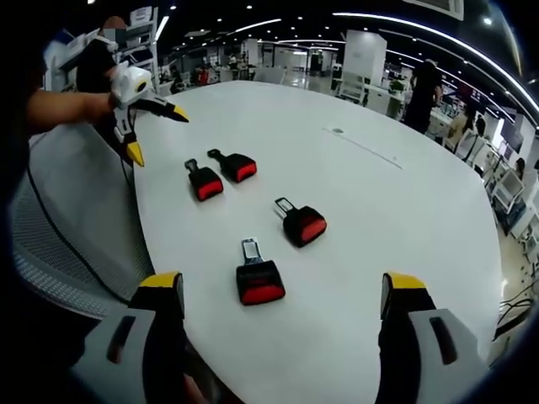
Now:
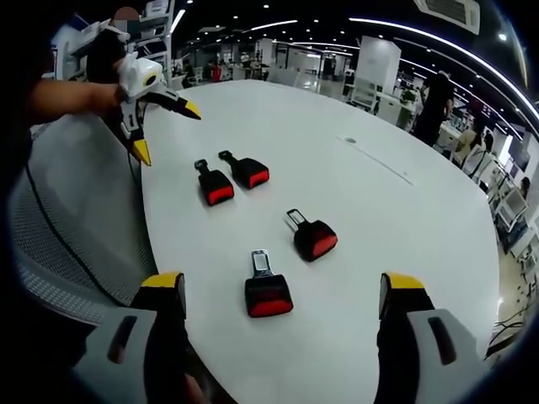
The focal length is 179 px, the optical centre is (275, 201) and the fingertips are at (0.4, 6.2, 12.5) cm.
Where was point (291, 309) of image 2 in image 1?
[284, 295]
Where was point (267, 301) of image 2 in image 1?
[258, 287]
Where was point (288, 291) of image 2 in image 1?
[279, 277]
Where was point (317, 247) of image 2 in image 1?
[306, 231]
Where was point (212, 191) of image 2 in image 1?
[202, 187]
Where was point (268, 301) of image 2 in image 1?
[259, 287]
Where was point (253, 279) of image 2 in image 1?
[244, 266]
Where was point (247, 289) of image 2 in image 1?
[238, 276]
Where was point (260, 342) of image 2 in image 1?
[255, 330]
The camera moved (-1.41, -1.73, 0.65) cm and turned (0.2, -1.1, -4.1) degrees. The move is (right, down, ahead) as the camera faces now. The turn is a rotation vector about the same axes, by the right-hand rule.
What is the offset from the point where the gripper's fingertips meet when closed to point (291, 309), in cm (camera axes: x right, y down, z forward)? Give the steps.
In image 1: (284, 295)
Lens distortion: too large to triangulate
Depth by eye ≈ 18.9 cm
Right of the camera ≈ 2.0 cm
Down from the camera ≈ 13.2 cm
Offset = (right, down, depth) - fingertips = (2.0, 13.2, 18.9) - (0.4, 6.2, 12.5) = (1.6, 7.0, 6.4) cm
Between the fingers? no
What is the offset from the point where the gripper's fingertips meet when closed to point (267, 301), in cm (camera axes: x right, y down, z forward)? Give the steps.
In image 1: (258, 287)
Lens distortion: too large to triangulate
Depth by eye ≈ 18.2 cm
Right of the camera ≈ -0.9 cm
Down from the camera ≈ 11.5 cm
Offset = (right, down, depth) - fingertips = (-0.9, 11.5, 18.2) - (0.4, 6.2, 12.5) = (-1.3, 5.3, 5.7) cm
Between the fingers? no
